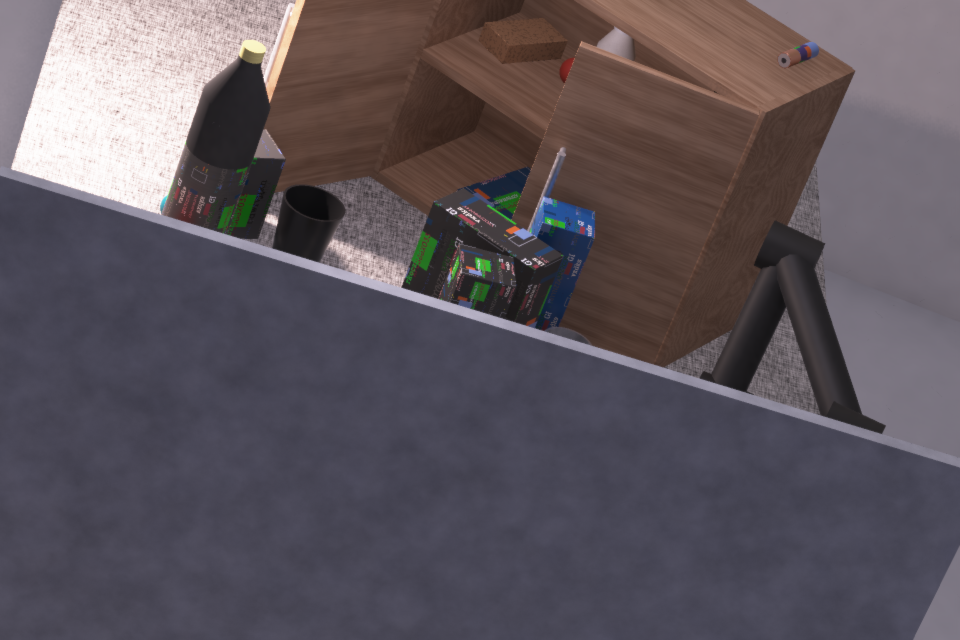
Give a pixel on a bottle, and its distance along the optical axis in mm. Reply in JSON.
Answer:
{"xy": [221, 144], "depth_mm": 4607}

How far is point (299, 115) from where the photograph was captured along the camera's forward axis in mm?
4855

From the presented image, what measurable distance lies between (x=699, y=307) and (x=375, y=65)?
53.6 centimetres

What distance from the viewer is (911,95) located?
6.985m

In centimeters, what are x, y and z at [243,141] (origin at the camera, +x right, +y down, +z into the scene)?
(-29.6, -22.3, 461.0)

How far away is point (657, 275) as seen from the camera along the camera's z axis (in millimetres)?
4781

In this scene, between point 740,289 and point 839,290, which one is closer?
point 740,289

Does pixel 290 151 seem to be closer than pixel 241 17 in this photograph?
Yes

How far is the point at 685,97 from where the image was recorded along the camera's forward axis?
4651 millimetres

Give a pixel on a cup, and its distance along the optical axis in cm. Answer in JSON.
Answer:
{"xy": [307, 221], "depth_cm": 469.0}

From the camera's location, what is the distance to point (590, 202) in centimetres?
474.6

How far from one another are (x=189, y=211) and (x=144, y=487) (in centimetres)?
56.5

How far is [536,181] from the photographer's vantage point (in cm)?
474.5

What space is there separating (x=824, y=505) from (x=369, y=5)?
103.6 cm

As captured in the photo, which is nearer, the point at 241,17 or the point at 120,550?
the point at 120,550

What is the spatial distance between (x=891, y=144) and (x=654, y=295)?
233.4 centimetres

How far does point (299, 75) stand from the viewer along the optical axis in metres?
4.804

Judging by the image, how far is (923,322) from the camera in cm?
714.9

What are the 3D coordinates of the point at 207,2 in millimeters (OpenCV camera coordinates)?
(-392, -457, 5305)
